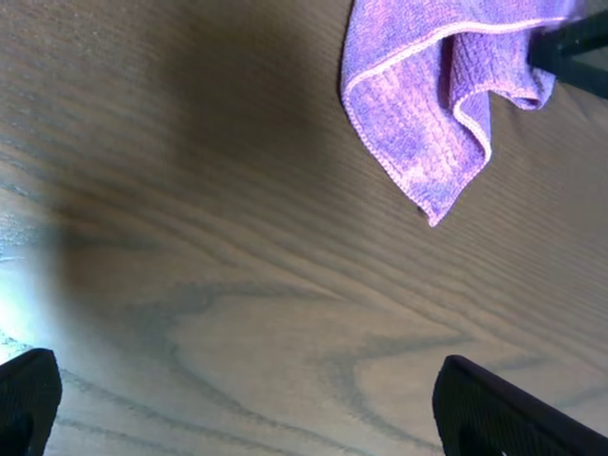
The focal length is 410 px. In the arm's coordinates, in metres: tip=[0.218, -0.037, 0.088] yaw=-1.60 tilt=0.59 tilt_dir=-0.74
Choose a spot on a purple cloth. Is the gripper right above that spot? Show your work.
Purple cloth: pixel (436, 51)
Where the gripper would land: (153, 296)
Error right in the picture ≈ 0.156 m
Error up in the picture ≈ 0.133 m
Picture right, in the arm's axes = (cos(yaw), sin(yaw)) = (cos(-1.60), sin(-1.60)) = (-0.029, -1.000)
Picture up, in the arm's axes = (-sin(yaw), cos(yaw)) = (1.000, -0.029)
Move = error right · picture right + error up · picture up = 0.156 · (-0.029, -1.000) + 0.133 · (1.000, -0.029) = (0.128, -0.160) m
Target = tip + move = (0.218, -0.037) + (0.128, -0.160) = (0.346, -0.197) m
Distance to move = √(0.128² + (-0.160)²) = 0.205 m
Lined up (within 0.02 m)? 0.205 ≥ 0.02, so no
